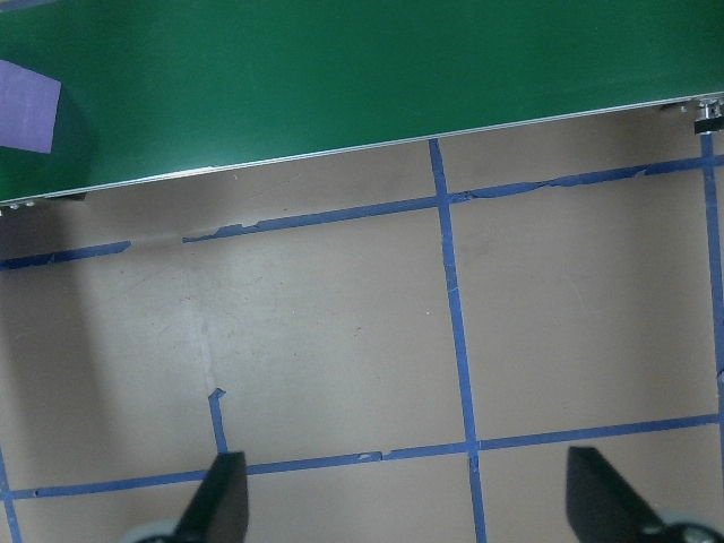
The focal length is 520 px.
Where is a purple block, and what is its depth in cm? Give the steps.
Position in the image: (28, 93)
Endpoints: (19, 149), (30, 72)
Size in the image = √((30 - 19)² + (149 - 72)²) = 78 px
Actual size ≈ 5.9 cm
Depth = focal length · actual size / size in the image = 520 · 5.9 / 78 = 39.3 cm
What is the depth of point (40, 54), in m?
0.411
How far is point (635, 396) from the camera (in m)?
0.497
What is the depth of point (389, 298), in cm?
50.0
